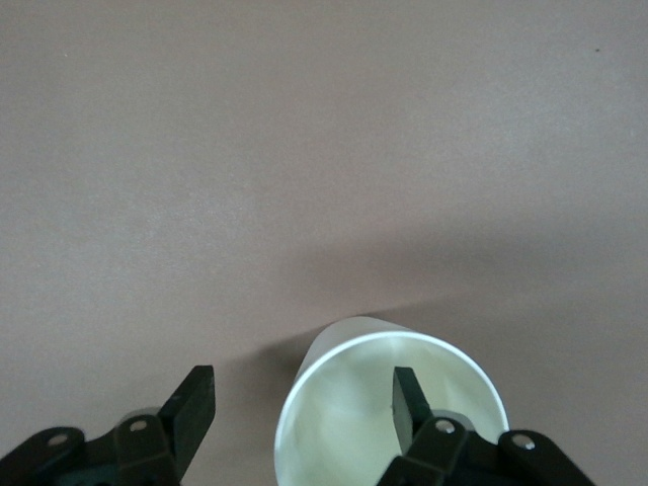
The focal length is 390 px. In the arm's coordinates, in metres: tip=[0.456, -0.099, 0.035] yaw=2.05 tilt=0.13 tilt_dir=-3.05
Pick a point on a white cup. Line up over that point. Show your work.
White cup: at (336, 439)
Where the gripper would land: (302, 395)
Gap right in the picture ≈ 0.016 m
Gap up in the picture ≈ -0.033 m
Picture right, in the arm's axes = (cos(yaw), sin(yaw)) = (cos(2.05), sin(2.05)) = (-0.461, 0.887)
Picture up, in the arm's axes = (-sin(yaw), cos(yaw)) = (-0.887, -0.461)
Move = gap right × picture right + gap up × picture up = 0.016 × (-0.461, 0.887) + (-0.033) × (-0.887, -0.461) = (0.022, 0.029) m
Target = tip + move = (0.456, -0.099) + (0.022, 0.029) = (0.478, -0.070) m
Length of the move = √(0.022² + 0.029²) = 0.036 m
Lined up already (within 0.02 m)? 0.036 ≥ 0.02, so no
